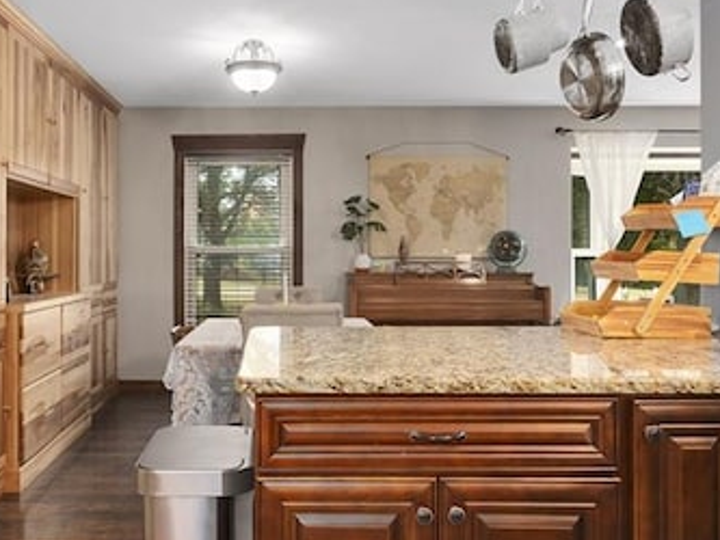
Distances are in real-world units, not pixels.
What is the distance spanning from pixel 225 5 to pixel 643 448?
9.96 ft

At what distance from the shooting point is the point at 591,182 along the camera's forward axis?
683 cm

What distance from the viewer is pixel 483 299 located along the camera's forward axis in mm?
6159

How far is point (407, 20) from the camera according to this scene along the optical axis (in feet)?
13.6

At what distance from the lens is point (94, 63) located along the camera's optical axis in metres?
4.77

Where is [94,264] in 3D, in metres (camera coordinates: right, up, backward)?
(-2.02, 0.04, -5.36)

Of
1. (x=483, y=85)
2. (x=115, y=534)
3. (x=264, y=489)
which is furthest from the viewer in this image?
(x=483, y=85)

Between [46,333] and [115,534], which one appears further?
[46,333]

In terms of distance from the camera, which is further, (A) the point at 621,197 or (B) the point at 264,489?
(A) the point at 621,197

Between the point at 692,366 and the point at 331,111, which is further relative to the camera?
the point at 331,111

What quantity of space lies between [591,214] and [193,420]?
4581mm

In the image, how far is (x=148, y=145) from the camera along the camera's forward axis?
6285mm

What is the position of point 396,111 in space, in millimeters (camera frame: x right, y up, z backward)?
(307, 1414, -6564)

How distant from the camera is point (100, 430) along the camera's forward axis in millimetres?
4875

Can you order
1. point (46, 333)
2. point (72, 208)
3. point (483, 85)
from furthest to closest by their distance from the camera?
1. point (483, 85)
2. point (72, 208)
3. point (46, 333)

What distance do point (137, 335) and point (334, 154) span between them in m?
2.37

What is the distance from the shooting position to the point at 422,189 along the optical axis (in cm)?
656

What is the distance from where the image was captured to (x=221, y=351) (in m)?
3.67

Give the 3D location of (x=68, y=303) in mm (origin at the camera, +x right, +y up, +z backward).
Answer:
(-1839, -210, -4438)

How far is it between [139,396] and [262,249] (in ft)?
5.46

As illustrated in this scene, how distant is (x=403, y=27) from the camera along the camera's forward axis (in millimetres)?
4272

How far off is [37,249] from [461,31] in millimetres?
2974

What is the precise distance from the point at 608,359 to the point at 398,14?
2.71 metres
